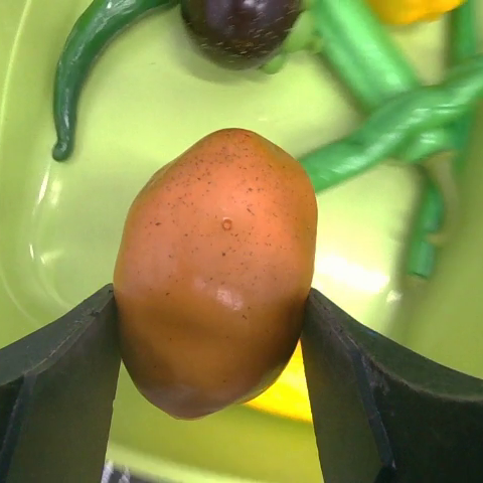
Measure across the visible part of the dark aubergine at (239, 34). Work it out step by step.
Physical span ≈ 5.1 cm
Endpoints: (191, 34), (288, 34)
Apparent span = 288 - 191 = 97 px
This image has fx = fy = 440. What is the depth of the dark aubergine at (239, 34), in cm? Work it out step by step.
Distance from the camera = focal length * physical span / apparent span = 440 * 5.1 / 97 = 23.1 cm
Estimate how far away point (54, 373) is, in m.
0.083
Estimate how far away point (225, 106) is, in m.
0.269
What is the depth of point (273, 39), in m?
0.227
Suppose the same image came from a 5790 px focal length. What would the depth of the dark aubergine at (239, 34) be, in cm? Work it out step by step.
Distance from the camera = focal length * physical span / apparent span = 5790 * 5.1 / 97 = 304.4 cm
